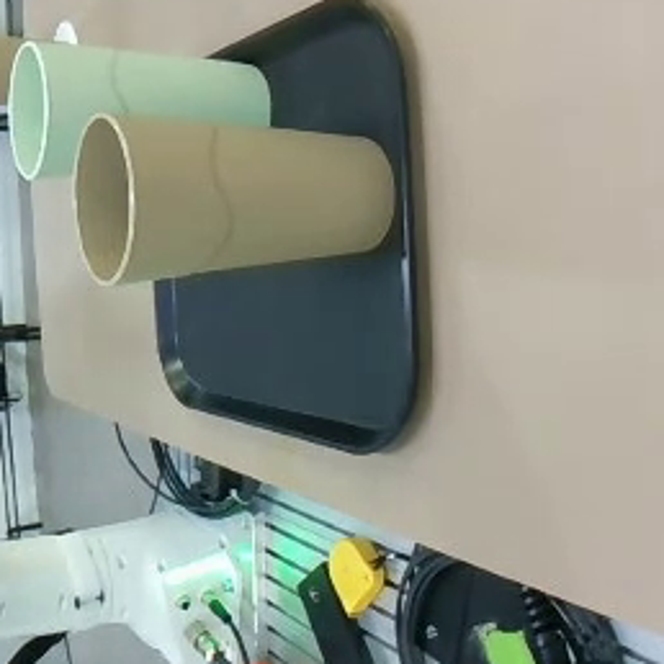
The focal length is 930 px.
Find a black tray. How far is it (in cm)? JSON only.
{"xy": [302, 348], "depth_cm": 60.0}
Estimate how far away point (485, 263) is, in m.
0.44
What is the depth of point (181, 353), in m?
0.77
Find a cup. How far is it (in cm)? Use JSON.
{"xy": [181, 199], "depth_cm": 42.7}
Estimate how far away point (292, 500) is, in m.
0.93
